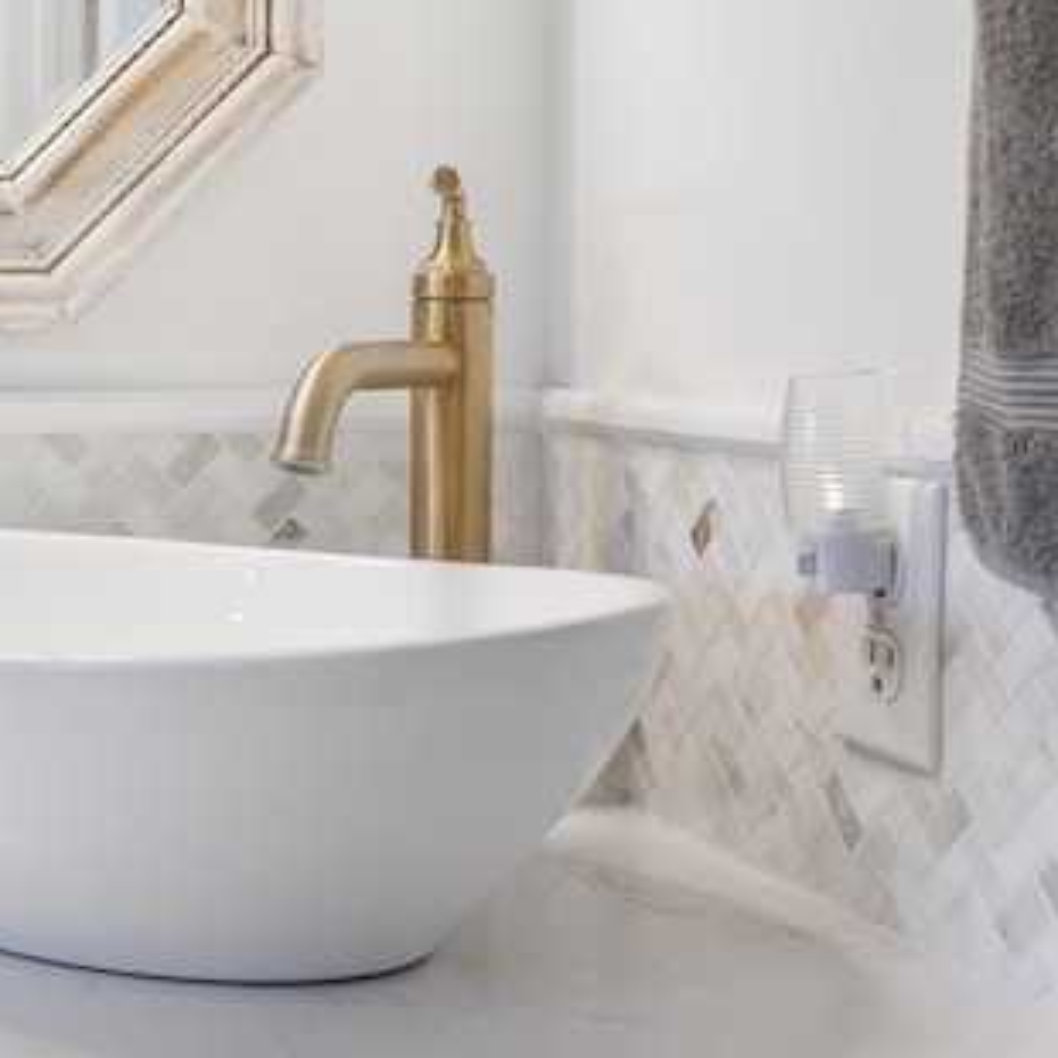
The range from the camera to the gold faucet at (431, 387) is 143.1 centimeters.
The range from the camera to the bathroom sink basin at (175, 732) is 106.3 centimeters.
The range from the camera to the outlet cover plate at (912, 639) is 122.6 centimeters.
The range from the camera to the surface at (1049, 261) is 103.9 centimeters.
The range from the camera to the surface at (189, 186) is 152.9 centimeters.
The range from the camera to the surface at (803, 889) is 130.9 centimeters.
